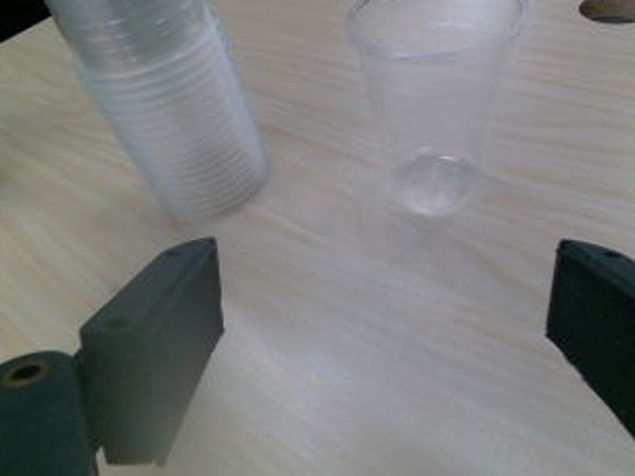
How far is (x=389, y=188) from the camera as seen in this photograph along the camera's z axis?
0.812 ft

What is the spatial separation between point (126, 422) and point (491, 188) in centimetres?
21.0

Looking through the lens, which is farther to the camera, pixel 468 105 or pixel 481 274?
pixel 481 274

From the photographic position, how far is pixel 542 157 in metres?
0.240

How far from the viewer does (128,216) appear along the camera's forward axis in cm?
27.7

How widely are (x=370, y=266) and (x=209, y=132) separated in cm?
10.2

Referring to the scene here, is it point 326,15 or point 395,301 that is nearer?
point 395,301

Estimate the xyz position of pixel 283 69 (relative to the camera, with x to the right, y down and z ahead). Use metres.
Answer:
(-0.026, -0.131, 0.353)

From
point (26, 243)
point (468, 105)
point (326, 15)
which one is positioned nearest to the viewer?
point (468, 105)

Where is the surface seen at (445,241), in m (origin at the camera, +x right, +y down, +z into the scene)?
(0.063, 0.002, 0.217)

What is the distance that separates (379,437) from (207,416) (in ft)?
0.228

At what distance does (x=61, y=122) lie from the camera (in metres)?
0.366

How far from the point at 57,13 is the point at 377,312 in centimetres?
18.1

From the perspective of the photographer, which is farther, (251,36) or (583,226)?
(251,36)

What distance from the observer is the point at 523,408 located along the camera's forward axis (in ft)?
0.531

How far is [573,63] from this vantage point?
0.289 meters

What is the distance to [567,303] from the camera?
9.1 centimetres

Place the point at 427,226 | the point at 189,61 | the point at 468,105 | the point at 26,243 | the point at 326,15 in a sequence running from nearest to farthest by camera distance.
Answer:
the point at 468,105 < the point at 189,61 < the point at 427,226 < the point at 26,243 < the point at 326,15

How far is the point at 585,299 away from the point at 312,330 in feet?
0.431

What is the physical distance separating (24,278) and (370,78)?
0.217 metres

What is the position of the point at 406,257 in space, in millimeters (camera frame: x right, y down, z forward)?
(43, 9, 215)

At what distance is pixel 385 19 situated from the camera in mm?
196

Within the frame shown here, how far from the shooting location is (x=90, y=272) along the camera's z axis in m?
0.252
